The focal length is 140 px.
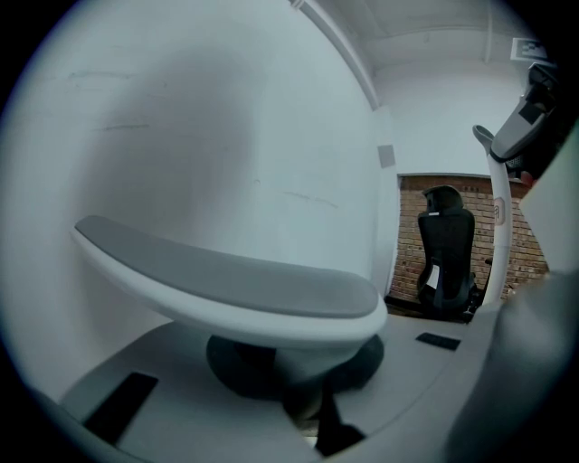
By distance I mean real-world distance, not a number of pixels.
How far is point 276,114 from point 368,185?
80.3 cm

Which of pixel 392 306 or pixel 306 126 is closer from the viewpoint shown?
pixel 306 126

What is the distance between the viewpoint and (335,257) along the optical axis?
536 millimetres

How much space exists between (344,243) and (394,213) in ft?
3.117

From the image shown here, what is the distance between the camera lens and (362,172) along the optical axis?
28.65 inches

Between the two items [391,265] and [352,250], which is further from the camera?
[391,265]

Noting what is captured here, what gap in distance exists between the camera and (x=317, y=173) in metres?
0.403

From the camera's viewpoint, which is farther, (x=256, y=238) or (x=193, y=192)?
(x=256, y=238)

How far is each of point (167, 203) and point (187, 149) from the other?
0.088m

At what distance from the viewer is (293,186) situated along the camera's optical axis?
33.3 centimetres

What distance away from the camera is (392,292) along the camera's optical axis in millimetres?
1268

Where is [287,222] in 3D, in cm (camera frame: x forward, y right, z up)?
(32.8, -0.9, 1.7)

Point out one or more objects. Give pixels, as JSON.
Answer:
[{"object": "dustpan handle", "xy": [225, 286]}]

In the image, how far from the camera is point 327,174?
44.2 centimetres

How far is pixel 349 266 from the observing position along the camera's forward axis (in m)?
0.681

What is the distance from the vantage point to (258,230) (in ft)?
0.890

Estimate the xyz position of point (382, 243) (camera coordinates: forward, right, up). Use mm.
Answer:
(1199, 899, -135)

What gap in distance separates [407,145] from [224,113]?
64.36 inches
